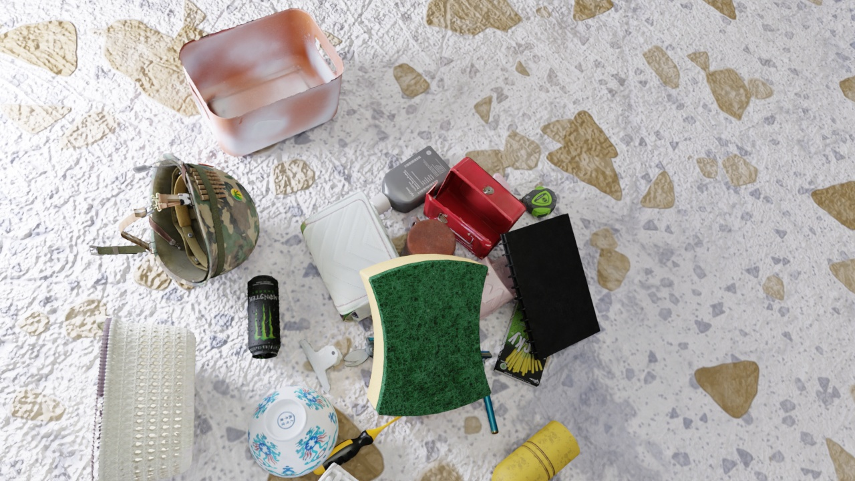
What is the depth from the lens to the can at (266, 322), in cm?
104.0
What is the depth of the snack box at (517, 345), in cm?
111.9
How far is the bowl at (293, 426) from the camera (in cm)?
95.6
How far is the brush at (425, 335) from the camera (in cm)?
100.2
